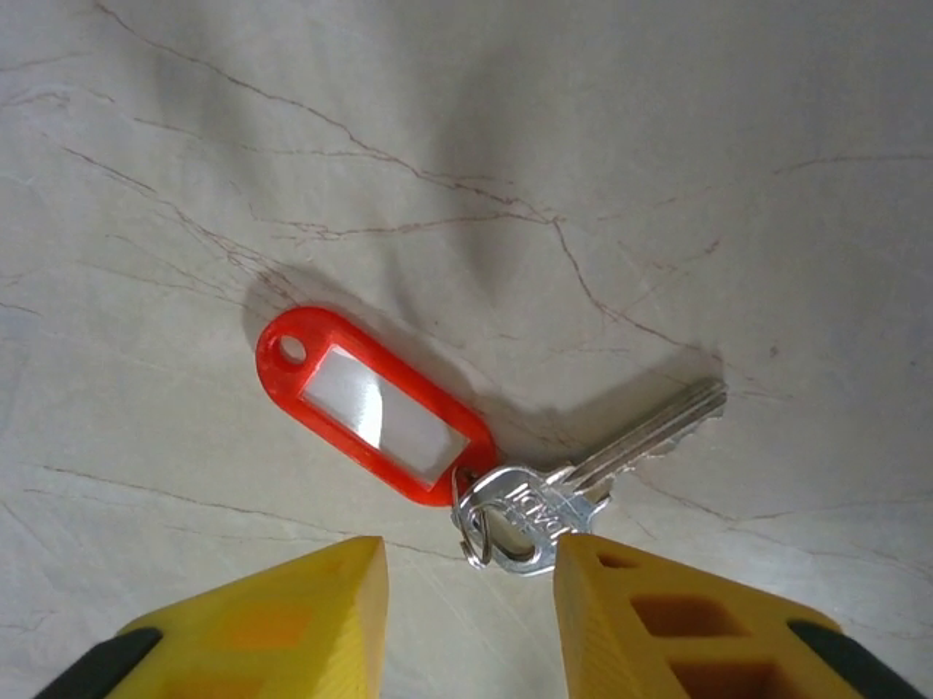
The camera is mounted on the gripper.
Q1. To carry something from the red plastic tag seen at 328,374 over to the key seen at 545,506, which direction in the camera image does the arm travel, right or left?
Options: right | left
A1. right

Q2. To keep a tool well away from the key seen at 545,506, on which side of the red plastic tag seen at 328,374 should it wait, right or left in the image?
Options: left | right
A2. left

